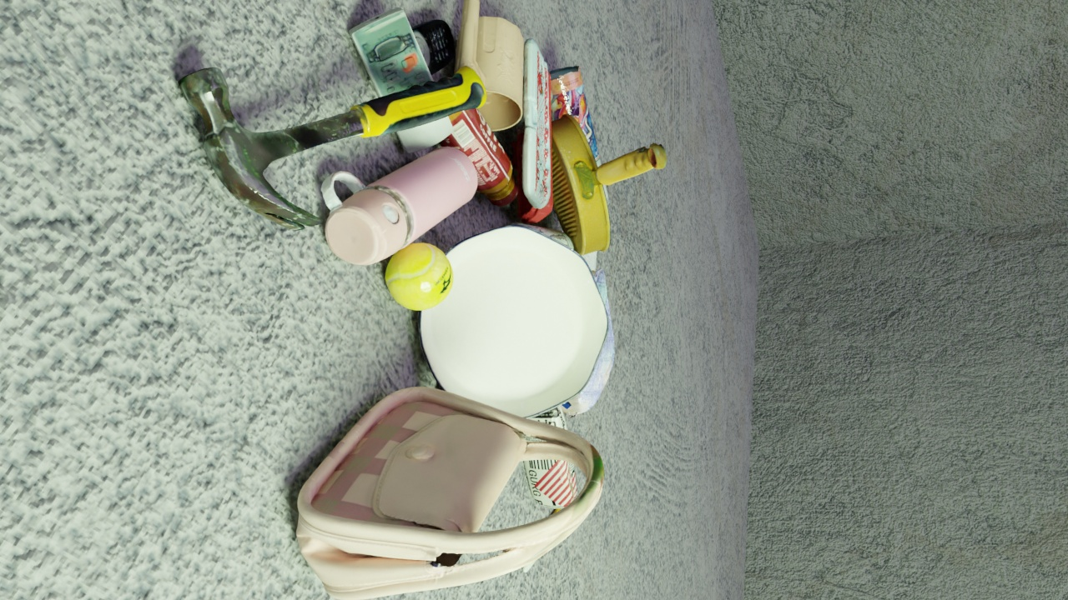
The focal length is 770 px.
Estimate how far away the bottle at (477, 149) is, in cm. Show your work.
Edge pixels: (450, 116), (513, 200)
True size parallel to the image plane ≈ 12.1 cm
Apparent size = √((513 - 450)² + (200 - 116)²) = 105 px
Distance from the camera = focal length × true size / apparent size = 770 × 12.1 / 105 = 88.7 cm
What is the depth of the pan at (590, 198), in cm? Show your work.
Edge pixels: (578, 123), (579, 253)
True size parallel to the image plane ≈ 16.9 cm
Apparent size = √((579 - 578)² + (253 - 123)²) = 130 px
Distance from the camera = focal length × true size / apparent size = 770 × 16.9 / 130 = 100.1 cm
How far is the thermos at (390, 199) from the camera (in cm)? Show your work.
Edge pixels: (325, 225), (477, 188)
True size parallel to the image plane ≈ 14.9 cm
Apparent size = √((477 - 325)² + (225 - 188)²) = 156 px
Distance from the camera = focal length × true size / apparent size = 770 × 14.9 / 156 = 73.5 cm
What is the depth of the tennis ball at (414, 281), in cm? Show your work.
Edge pixels: (384, 276), (452, 276)
True size parallel to the image plane ≈ 6.6 cm
Apparent size = 452 - 384 = 68 px
Distance from the camera = focal length × true size / apparent size = 770 × 6.6 / 68 = 74.7 cm
